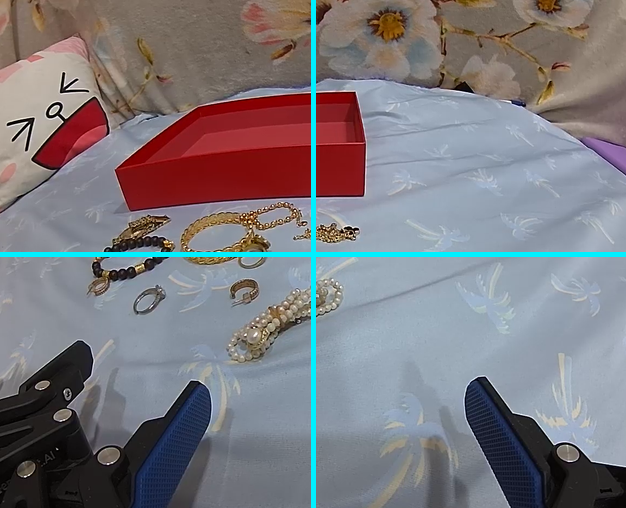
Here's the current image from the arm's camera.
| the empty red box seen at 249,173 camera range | 285 millimetres. |
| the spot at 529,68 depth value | 476 millimetres. |
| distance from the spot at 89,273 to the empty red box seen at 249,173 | 162 millimetres. |
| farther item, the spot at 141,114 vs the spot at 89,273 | The spot at 141,114. |
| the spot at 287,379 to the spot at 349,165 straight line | 188 millimetres. |
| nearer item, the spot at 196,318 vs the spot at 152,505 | The spot at 152,505. |
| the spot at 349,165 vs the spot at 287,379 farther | The spot at 349,165. |
